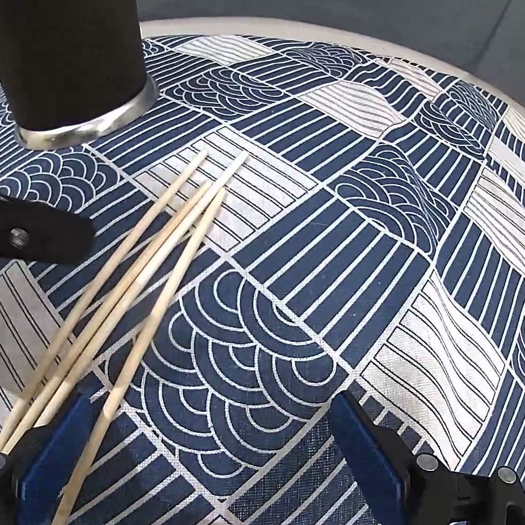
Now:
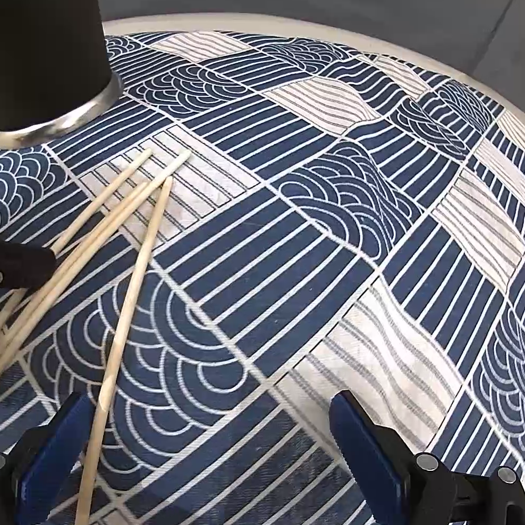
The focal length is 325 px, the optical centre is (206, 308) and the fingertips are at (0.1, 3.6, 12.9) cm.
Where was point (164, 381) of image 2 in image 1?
[260, 379]
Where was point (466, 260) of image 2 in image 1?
[496, 253]
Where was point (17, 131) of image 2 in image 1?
[49, 131]
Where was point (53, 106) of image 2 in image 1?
[88, 105]
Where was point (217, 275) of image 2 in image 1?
[296, 273]
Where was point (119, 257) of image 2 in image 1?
[196, 257]
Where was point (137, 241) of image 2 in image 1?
[211, 241]
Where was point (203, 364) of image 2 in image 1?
[296, 359]
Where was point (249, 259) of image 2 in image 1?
[322, 257]
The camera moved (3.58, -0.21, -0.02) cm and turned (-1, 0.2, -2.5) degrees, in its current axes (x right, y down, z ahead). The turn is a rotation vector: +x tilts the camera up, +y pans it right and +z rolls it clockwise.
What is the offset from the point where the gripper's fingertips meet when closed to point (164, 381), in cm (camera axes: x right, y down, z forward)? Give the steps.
Match in image 1: (260, 379)
Lens distortion: small
With the camera's turn undone = (260, 379) rotated by (1, -0.2, 2.5) degrees = (256, 375)
Shift in x = 256 - 164 = 92 px
Pixels from centre = 256 - 206 = 50 px
Depth = (focal length * move right - pixels from centre * move ahead) / shift = (325 * 3.58 - 50 * (-0.02)) / 92 = (1163.5 - (-1)) / 92 = 1164.5 / 92 = 12.7 cm
Right of the camera = (x - centre x) * depth / focal length = (164 - 206) * 12.7 / 325 = -1.6 cm
Down from the camera = (y - centre y) * depth / focal length = (381 - 308) * 12.7 / 325 = 2.9 cm
Offset = (right, down, depth) - fingertips = (-1.6, 2.9, 12.7) - (0.1, 3.6, 12.9) = (-1.7, -0.7, -0.2) cm
Between the fingers? yes
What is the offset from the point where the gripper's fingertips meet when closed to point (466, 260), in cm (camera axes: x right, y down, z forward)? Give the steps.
Match in image 1: (496, 253)
Lens distortion: too large to triangulate
Depth ≈ 14.6 cm
Right of the camera ≈ 15.5 cm
Down from the camera ≈ -2.8 cm
Offset = (right, down, depth) - fingertips = (15.5, -2.8, 14.6) - (0.1, 3.6, 12.9) = (15.4, -6.4, 1.7) cm
Between the fingers? no
